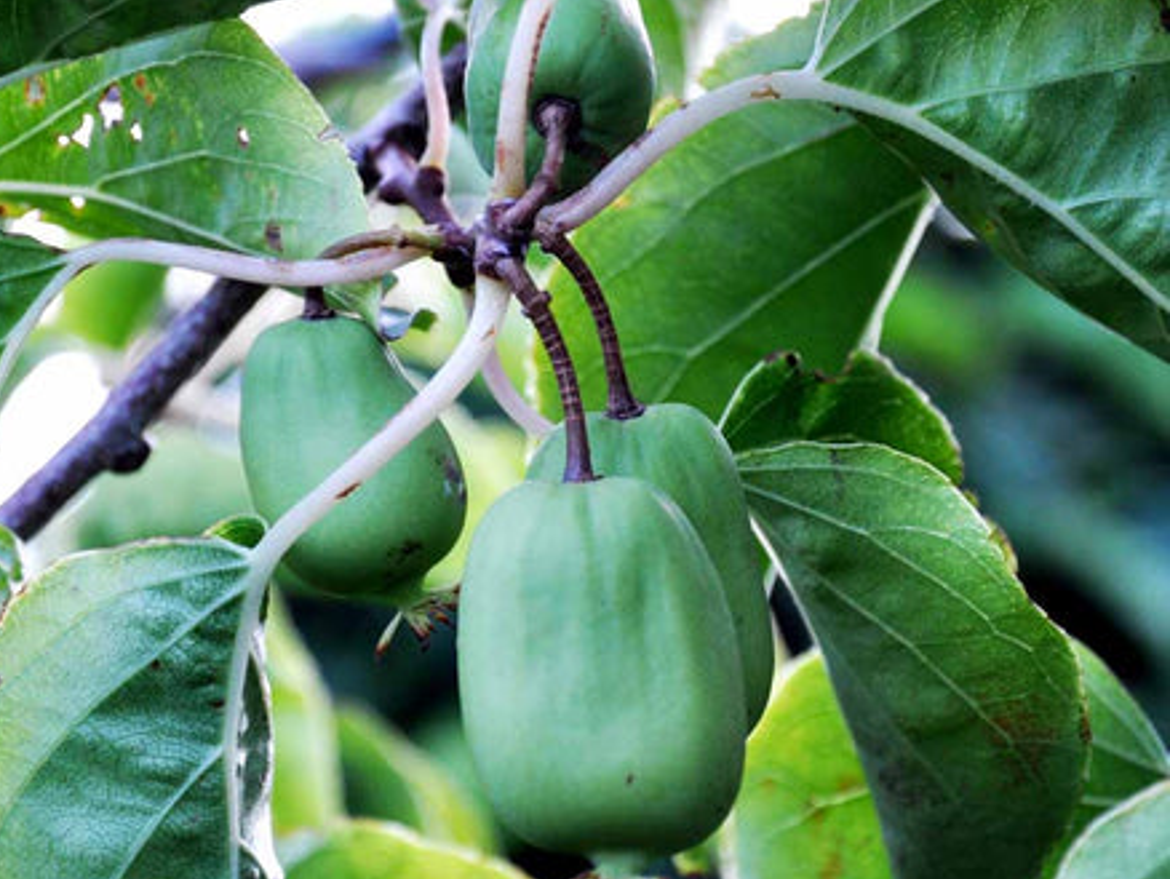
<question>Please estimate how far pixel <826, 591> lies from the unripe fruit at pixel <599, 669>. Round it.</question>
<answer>approx. 2 in</answer>
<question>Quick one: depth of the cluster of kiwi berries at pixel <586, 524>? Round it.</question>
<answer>approx. 8 in</answer>
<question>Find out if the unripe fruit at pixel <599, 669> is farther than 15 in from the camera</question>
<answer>nope</answer>
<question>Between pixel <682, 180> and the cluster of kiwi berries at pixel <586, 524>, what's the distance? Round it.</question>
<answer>approx. 4 in</answer>
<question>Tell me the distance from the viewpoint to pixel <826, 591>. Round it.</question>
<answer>approx. 10 in</answer>
